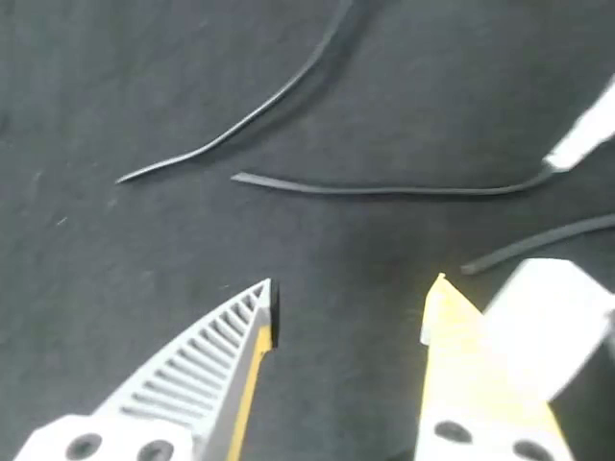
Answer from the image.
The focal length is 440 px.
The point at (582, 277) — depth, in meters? 0.159 meters
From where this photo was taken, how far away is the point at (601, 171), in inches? 6.8 inches
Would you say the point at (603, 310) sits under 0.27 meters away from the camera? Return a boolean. true
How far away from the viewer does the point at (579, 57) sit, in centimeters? 17.7 centimeters
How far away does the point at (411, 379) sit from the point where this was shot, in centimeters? 17.2 centimeters
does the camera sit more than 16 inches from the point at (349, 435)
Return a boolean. false
